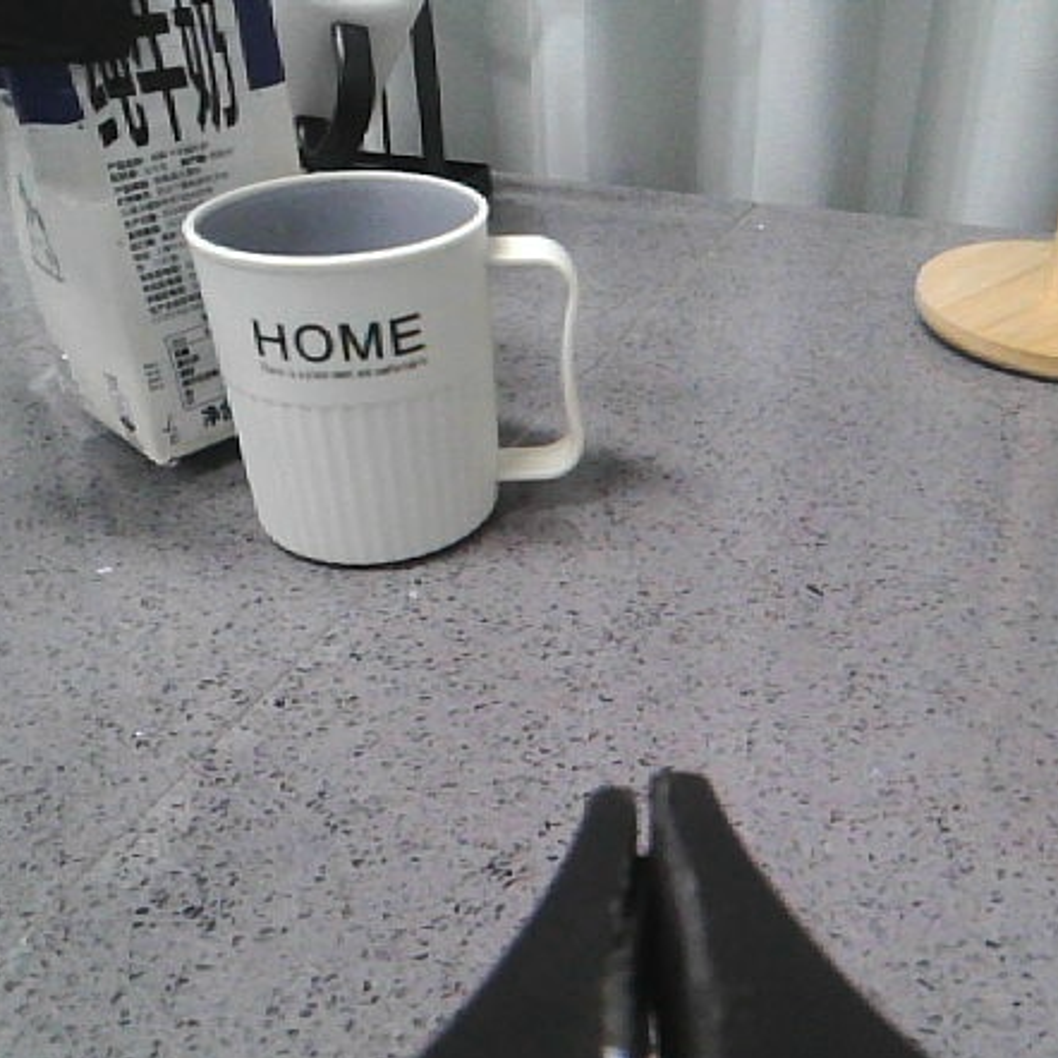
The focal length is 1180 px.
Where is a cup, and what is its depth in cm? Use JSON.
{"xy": [341, 276], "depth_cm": 29.8}
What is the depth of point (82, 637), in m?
0.326
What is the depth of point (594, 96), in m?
0.695
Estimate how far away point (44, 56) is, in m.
0.309
